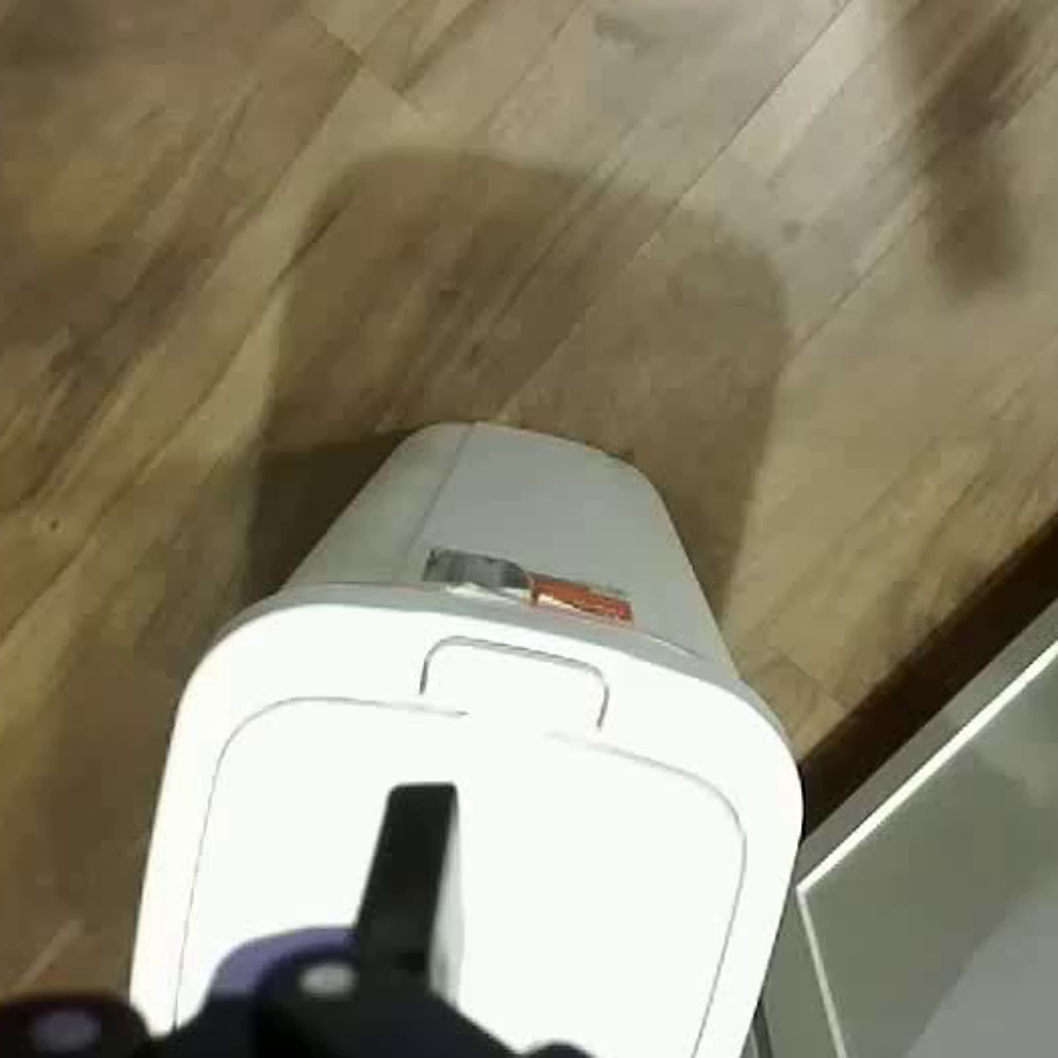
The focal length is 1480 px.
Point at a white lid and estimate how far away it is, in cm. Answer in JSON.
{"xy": [366, 691], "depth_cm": 69.2}
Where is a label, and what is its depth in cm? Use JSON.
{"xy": [509, 586], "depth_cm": 77.0}
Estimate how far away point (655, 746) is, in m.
0.706
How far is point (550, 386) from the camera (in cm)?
123.1
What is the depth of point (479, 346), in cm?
122.0
